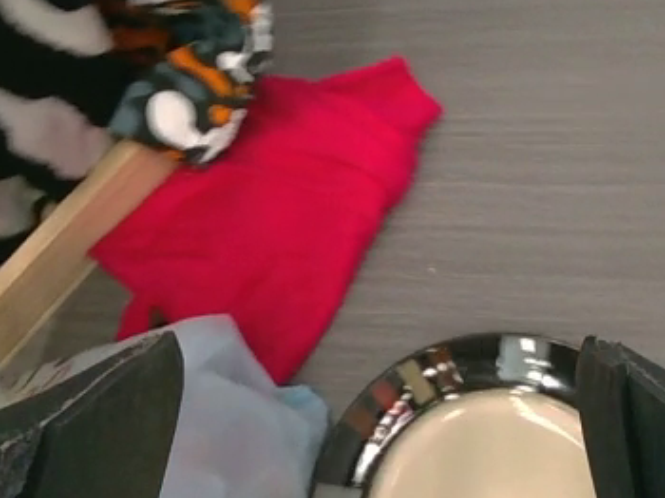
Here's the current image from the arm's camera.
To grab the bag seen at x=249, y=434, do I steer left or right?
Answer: left
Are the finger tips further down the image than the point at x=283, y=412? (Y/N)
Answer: N
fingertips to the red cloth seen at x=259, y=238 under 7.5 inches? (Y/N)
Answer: N
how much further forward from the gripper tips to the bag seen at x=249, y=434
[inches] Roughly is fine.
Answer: 4 inches
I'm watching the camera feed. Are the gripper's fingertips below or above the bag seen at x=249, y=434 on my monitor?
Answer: above
